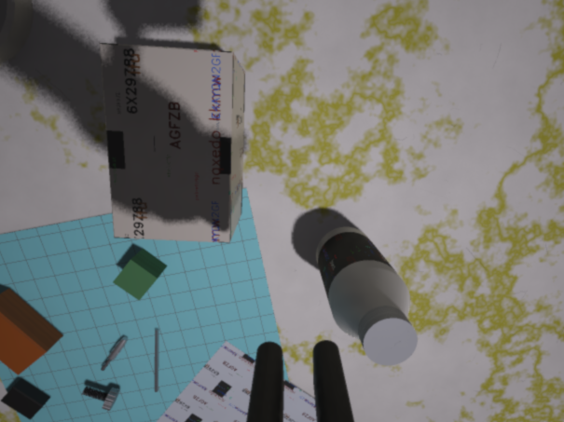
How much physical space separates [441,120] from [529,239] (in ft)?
0.47

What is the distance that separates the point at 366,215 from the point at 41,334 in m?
0.31

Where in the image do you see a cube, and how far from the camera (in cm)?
(140, 274), 28.4 cm

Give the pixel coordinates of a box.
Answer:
(173, 142)

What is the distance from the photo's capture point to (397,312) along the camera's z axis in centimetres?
18.8

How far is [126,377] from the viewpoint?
0.34m

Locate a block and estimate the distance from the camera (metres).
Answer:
(18,332), 0.295 metres

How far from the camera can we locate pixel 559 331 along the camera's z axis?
0.34m

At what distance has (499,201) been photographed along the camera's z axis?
0.989 ft

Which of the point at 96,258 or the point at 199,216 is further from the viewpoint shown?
the point at 96,258

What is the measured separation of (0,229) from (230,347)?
23.2 centimetres

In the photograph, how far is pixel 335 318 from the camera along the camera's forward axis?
223mm

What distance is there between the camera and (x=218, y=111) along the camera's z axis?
0.663ft

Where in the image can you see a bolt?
(103,396)

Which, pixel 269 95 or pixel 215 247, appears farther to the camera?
pixel 215 247

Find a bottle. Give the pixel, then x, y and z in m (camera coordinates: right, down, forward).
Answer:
(366,295), at (0.051, 0.051, 0.203)

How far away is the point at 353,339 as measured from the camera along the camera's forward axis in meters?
0.33

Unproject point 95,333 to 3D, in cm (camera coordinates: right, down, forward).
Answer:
(-17.9, 11.7, 32.7)

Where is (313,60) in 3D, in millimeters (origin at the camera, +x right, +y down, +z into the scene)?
(25, -121, 271)

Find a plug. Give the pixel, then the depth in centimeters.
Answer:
(115, 352), 32.4 centimeters

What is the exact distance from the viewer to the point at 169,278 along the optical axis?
0.31m

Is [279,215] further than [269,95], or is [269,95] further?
[279,215]

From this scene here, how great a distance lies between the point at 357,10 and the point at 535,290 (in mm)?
304
